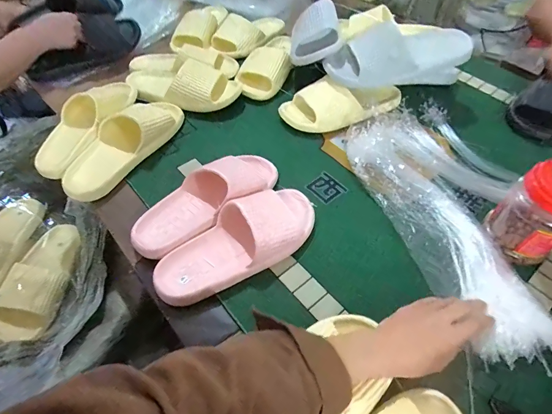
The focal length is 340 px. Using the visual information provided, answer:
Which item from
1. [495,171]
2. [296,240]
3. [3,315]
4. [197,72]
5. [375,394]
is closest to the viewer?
[375,394]

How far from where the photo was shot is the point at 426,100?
2.542 feet

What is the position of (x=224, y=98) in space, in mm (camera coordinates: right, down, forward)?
(-110, -229, 725)

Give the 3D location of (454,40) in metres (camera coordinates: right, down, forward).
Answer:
(0.342, -0.320, 0.676)

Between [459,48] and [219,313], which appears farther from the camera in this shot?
[459,48]

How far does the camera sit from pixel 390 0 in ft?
3.462

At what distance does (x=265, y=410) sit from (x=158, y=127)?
1.647ft

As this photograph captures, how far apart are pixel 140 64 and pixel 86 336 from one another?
1.950ft

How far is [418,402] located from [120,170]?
55.2 centimetres

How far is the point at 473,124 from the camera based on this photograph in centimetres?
72.9

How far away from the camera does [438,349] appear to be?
39.7cm

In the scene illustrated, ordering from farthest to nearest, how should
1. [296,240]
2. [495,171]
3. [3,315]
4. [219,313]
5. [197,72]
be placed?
1. [197,72]
2. [495,171]
3. [3,315]
4. [296,240]
5. [219,313]

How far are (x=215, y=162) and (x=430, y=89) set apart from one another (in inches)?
21.56

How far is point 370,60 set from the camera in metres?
0.653

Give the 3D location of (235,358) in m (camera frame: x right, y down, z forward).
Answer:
(-0.036, 0.133, 0.299)

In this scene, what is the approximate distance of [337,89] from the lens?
27.03 inches

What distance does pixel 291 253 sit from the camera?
51.3 centimetres

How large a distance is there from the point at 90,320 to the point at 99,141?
325 mm

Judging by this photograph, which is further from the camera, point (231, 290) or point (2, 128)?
point (2, 128)

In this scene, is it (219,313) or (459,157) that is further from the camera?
(459,157)

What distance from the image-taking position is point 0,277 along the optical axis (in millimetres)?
599

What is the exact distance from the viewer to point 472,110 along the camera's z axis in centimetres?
75.7

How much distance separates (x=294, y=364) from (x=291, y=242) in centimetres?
21.5
